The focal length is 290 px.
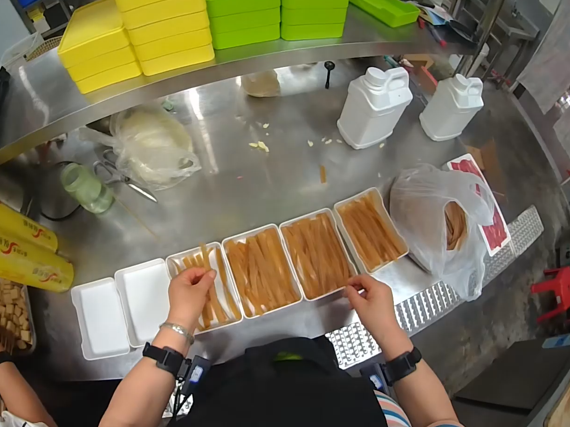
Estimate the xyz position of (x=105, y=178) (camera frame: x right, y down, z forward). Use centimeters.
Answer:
(-43.8, -8.8, 60.4)

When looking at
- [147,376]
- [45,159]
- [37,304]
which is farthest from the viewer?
[45,159]

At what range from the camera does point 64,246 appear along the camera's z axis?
0.546 m

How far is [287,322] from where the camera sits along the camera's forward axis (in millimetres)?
543

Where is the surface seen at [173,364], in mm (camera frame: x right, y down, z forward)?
(-150, 220, 347)

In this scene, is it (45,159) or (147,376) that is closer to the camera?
(147,376)

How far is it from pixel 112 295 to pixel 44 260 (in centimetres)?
16.4

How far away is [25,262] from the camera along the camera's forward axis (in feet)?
1.152

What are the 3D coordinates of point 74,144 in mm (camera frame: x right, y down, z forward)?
(-588, -199, 634)

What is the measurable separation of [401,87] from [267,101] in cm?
36.7

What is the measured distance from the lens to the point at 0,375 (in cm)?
24.0

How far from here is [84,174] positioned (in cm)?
47.0

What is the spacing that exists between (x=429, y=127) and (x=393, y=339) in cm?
56.8

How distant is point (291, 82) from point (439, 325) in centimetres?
134.2

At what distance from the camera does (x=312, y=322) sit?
1.799 ft

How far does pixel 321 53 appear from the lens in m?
0.483

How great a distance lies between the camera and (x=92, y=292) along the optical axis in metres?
0.491

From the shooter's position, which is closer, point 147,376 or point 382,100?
point 147,376

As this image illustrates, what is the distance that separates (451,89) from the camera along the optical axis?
22.46 inches

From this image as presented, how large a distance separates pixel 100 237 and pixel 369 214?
2.009 ft

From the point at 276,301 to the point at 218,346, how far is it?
0.488 ft

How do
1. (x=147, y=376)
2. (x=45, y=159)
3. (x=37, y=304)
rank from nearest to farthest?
(x=147, y=376) < (x=37, y=304) < (x=45, y=159)
